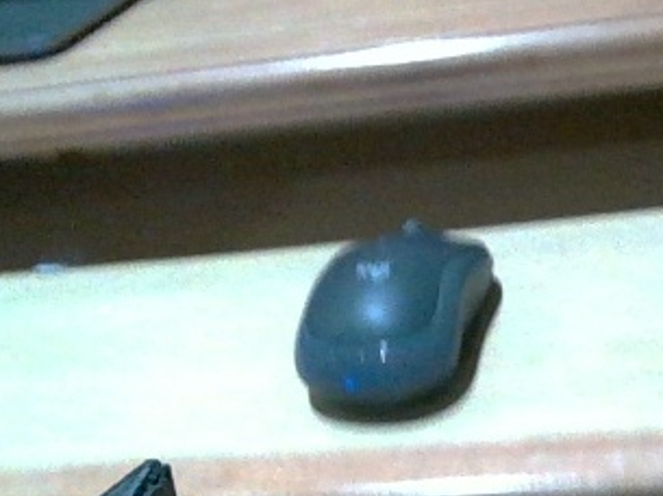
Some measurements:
Q1. the mouse broader than 4.5 inches
A1. no

